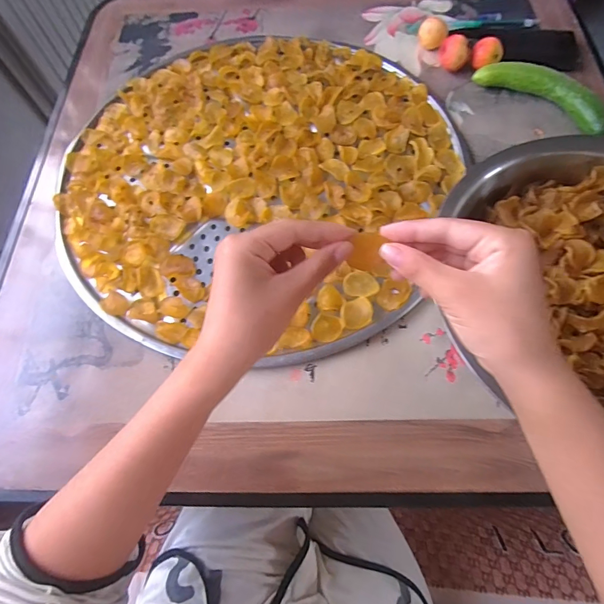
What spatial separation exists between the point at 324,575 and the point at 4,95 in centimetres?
133.2

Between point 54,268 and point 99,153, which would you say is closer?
point 54,268

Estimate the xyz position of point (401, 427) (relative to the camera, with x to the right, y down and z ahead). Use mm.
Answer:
(96, 121, 363)

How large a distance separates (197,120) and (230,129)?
5.2cm

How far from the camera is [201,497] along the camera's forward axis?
1.116ft

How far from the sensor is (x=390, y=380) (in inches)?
15.01

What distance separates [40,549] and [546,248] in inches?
18.37

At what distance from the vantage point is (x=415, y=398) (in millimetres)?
372

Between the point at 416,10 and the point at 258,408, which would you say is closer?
the point at 258,408

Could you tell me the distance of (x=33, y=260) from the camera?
446 mm

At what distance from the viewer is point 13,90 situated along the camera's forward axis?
103.8 centimetres

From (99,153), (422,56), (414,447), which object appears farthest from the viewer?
(422,56)

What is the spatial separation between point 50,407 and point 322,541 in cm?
32.2

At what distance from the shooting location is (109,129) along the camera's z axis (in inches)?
20.44

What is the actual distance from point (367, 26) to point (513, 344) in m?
0.603

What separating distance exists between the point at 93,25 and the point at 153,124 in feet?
0.837

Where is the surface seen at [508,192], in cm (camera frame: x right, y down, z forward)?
(21.3, -11.3, 38.8)

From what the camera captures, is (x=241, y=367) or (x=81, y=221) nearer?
(x=241, y=367)

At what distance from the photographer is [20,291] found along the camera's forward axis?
43.7 cm

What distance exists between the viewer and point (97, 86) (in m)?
0.562

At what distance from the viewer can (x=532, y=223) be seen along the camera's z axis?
0.369 meters

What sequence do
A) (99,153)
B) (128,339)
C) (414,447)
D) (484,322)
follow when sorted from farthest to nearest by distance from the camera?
1. (99,153)
2. (128,339)
3. (414,447)
4. (484,322)

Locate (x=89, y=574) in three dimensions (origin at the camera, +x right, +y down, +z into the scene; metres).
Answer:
(-0.135, 0.174, 0.239)
